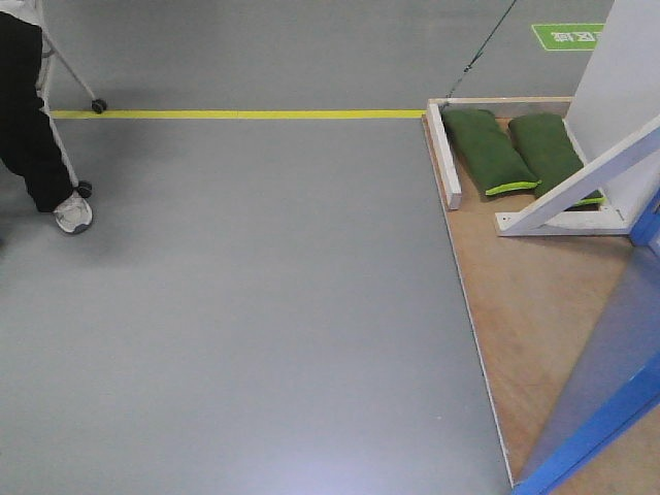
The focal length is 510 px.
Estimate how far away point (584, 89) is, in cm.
187.2
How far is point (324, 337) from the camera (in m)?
1.450
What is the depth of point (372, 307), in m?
1.519
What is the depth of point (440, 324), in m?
1.477
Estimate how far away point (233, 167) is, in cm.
191.2
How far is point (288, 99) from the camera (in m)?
2.178
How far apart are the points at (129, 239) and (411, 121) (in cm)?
120.2
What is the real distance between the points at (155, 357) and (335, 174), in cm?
90.1
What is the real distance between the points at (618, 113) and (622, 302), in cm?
62.2
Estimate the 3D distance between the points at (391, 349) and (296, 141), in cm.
97.6
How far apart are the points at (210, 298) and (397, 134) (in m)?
1.011
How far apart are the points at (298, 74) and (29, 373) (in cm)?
158.7
